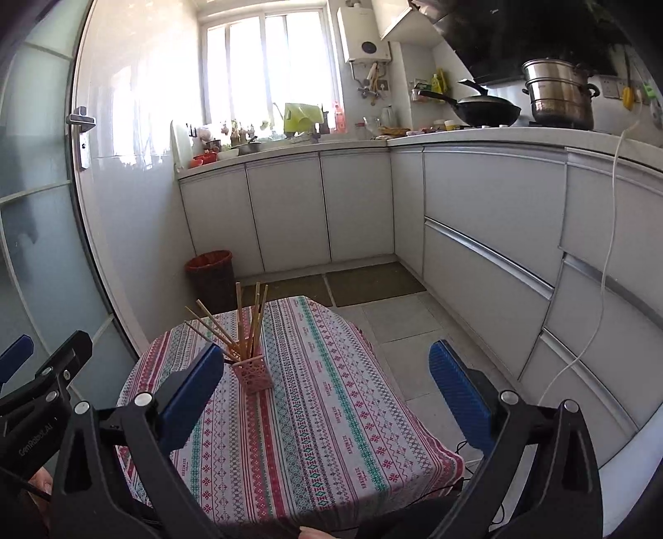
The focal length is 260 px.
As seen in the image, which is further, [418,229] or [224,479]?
[418,229]

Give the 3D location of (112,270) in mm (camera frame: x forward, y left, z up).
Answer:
(507, 573, 9)

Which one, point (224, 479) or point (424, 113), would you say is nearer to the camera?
point (224, 479)

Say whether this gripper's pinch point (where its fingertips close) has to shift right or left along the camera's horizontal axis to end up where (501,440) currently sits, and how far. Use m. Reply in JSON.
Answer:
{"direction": "right", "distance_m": 0.048}

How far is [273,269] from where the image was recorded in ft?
4.903

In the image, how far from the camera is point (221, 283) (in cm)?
120.3

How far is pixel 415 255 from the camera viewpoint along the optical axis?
1256 mm

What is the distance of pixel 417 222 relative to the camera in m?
1.155

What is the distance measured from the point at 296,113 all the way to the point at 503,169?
128.3 centimetres

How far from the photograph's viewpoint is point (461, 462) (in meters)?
0.311

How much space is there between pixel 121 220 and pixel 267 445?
0.840 m

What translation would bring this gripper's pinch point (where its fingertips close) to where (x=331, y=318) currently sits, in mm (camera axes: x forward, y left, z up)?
(599, -12, -90)

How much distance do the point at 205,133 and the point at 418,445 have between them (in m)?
2.038

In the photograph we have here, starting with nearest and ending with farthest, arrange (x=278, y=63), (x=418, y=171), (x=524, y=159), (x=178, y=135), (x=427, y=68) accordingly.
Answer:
(x=524, y=159) → (x=418, y=171) → (x=178, y=135) → (x=427, y=68) → (x=278, y=63)

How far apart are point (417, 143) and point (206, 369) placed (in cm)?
112.7

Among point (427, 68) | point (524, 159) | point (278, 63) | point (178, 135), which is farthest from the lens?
point (278, 63)

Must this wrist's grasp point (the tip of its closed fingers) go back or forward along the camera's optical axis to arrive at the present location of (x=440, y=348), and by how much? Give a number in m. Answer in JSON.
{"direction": "back", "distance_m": 0.028}

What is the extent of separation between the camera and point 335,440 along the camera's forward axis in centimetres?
38.2

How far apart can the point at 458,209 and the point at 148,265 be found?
120.0 centimetres

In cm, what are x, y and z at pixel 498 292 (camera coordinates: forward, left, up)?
(66.2, -52.7, -5.5)

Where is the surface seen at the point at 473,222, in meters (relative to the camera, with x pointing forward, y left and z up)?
(0.737, -0.485, 0.170)

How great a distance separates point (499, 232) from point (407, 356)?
0.545 metres

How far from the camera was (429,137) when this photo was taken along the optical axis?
0.837 meters

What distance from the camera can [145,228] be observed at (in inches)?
33.07

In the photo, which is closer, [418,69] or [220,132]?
[418,69]

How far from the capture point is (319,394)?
48.3 cm

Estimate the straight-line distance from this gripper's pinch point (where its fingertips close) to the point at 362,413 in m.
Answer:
0.380
